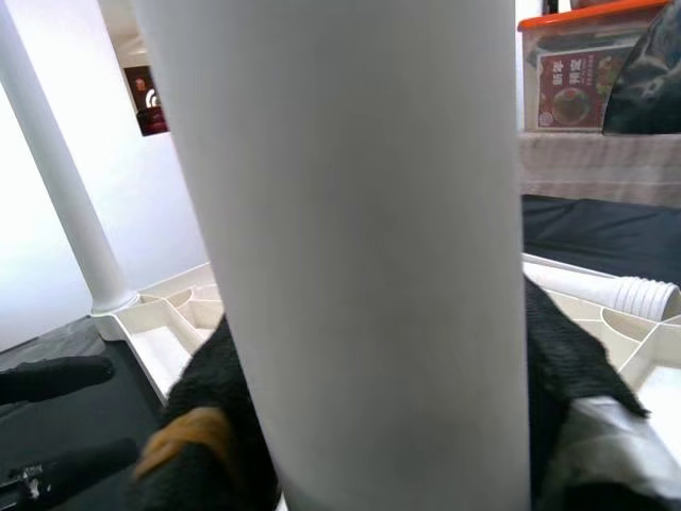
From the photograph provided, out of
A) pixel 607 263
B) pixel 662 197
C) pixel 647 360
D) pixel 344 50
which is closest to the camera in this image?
pixel 344 50

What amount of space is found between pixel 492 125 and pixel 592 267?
0.456m

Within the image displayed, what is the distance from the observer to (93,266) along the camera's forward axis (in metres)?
0.492

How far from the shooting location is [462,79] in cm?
5.1

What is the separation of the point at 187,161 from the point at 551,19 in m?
1.194

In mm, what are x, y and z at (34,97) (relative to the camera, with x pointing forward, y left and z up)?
(437, 313, 159)

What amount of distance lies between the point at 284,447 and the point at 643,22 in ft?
3.721

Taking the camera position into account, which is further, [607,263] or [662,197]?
[662,197]

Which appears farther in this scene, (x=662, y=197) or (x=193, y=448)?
(x=662, y=197)

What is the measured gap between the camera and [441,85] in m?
0.050

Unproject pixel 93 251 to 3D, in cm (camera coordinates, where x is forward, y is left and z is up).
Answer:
(48.9, 28.3, 0.2)

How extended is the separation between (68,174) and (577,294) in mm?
522

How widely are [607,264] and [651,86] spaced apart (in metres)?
0.676

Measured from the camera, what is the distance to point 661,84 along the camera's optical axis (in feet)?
2.872

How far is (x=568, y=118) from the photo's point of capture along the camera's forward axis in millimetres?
1039

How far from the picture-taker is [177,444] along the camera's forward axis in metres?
0.065

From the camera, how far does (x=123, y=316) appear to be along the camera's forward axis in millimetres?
464

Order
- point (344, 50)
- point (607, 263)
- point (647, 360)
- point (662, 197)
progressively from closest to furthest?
point (344, 50), point (647, 360), point (607, 263), point (662, 197)

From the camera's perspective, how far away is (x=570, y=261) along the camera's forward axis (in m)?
0.462

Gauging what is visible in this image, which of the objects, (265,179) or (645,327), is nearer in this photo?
(265,179)

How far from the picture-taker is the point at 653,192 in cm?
93.3

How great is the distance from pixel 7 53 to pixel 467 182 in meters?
0.532

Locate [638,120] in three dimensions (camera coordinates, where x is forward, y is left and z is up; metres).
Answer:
(0.917, -0.639, 0.284)
